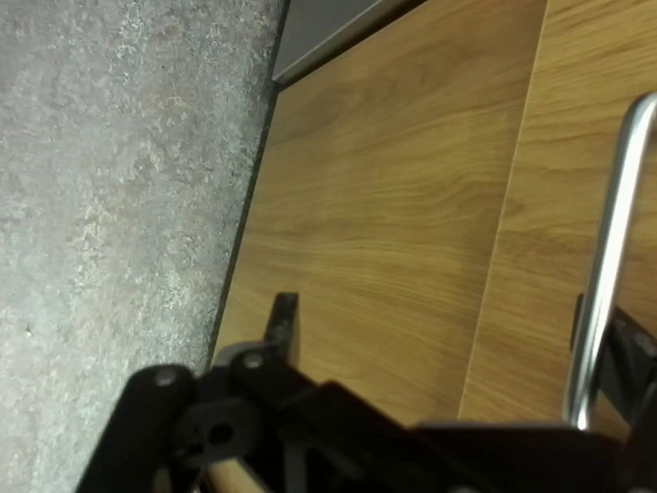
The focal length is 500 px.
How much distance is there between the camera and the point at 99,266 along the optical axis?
794 millimetres

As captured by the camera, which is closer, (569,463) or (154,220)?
(569,463)

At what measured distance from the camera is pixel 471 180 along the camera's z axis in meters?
0.336

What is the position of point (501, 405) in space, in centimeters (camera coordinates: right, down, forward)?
(9.0, 8.3, 26.1)

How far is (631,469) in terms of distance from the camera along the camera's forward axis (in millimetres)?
74

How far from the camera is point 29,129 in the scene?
739 millimetres

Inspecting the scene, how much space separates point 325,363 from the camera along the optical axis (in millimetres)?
453

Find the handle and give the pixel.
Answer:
[614, 225]

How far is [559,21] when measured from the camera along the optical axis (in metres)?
0.288

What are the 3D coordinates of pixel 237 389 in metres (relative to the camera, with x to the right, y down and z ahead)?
(-0.020, 0.031, 0.109)

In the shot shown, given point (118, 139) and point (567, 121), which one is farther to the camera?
point (118, 139)

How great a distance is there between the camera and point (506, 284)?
277 millimetres

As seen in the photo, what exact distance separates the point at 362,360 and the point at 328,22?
0.429 meters

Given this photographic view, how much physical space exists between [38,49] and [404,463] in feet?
2.800

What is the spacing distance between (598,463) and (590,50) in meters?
0.244

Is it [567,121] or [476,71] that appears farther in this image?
[476,71]

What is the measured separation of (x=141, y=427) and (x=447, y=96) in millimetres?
352

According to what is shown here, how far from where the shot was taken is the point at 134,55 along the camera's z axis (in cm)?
79.5
